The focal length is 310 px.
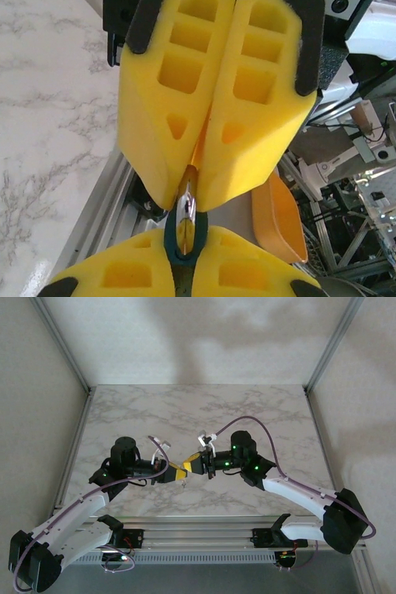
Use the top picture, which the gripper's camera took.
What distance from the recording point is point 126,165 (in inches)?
18.88

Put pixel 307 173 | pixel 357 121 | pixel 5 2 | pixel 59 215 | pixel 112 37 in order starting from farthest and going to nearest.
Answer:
pixel 307 173 > pixel 357 121 > pixel 5 2 > pixel 59 215 > pixel 112 37

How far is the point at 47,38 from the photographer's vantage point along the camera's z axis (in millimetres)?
468

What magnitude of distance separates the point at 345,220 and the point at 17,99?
397.7 cm

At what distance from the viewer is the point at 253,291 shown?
6.2 cm

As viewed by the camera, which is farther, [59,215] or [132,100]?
[59,215]

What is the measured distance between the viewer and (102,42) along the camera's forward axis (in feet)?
1.963

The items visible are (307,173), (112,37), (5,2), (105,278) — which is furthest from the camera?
(307,173)

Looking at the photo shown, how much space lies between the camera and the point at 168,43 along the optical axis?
0.079 m

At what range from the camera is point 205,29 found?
8.2cm

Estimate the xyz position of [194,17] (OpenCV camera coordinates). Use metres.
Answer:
(-0.001, -0.036, 0.084)

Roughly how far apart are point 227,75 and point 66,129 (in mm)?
384

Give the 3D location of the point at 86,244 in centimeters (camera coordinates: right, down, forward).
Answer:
(-13.3, 11.5, 35.4)

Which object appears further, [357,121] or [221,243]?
[357,121]

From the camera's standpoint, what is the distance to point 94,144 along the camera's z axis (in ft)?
1.450

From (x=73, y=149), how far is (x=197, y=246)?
0.369 meters

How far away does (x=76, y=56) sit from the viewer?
0.507 meters

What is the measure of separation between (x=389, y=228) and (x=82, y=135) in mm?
4018

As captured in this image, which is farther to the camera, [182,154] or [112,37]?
[112,37]

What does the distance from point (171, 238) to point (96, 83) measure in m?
0.489

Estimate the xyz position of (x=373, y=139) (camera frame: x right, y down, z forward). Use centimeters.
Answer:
(46.2, -2.4, 82.3)

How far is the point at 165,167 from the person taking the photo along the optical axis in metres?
0.072

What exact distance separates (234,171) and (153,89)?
0.091ft
